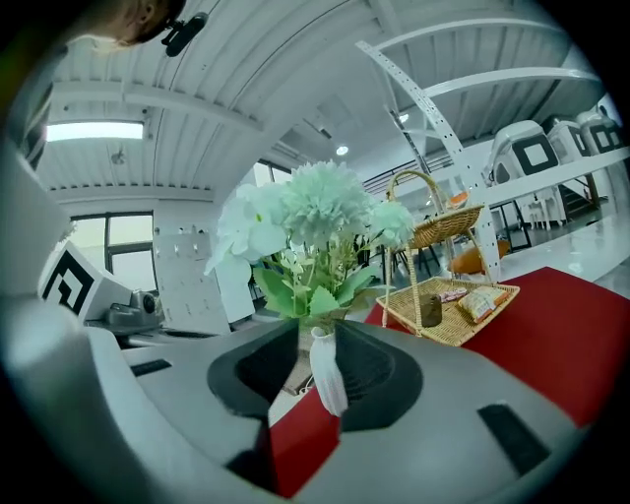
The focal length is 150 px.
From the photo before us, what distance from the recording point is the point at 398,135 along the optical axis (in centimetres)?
430.6

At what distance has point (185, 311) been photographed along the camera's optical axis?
1.646m

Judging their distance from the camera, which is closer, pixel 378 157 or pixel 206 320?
pixel 206 320

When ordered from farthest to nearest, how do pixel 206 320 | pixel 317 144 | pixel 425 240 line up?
pixel 317 144, pixel 206 320, pixel 425 240

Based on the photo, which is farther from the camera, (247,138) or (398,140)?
(398,140)

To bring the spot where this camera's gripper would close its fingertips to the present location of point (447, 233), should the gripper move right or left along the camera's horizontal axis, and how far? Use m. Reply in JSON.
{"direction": "right", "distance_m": 0.209}

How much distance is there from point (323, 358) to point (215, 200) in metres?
3.480

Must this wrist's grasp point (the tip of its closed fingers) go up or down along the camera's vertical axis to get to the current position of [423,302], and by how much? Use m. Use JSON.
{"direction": "down", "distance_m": 0.051}

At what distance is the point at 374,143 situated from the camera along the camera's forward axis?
15.774 feet

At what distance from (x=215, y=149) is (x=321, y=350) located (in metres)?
2.643

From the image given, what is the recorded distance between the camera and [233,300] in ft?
7.320

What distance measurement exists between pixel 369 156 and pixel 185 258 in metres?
6.600

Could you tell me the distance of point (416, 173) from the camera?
27.0 centimetres

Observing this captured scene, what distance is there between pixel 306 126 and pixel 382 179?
331.6cm

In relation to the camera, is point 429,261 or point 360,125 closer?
point 429,261

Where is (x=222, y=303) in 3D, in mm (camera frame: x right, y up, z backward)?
(-1512, -886, -2111)

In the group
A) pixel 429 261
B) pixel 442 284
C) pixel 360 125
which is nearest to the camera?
pixel 442 284

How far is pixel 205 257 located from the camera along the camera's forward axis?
205.2 cm

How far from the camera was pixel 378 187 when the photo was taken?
5.325 metres

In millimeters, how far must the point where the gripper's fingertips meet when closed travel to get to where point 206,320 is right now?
2612

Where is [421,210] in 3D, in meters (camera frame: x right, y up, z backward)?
(3.494, 1.293, -4.244)

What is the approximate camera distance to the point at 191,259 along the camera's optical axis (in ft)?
6.156

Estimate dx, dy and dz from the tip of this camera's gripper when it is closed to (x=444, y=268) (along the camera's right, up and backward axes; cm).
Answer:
(192.8, -23.3, -171.1)

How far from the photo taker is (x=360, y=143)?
4.819m

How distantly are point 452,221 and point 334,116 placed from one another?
518.3 cm

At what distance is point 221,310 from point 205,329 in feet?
1.291

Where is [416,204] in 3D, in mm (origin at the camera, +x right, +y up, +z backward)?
(3383, 1512, -4338)
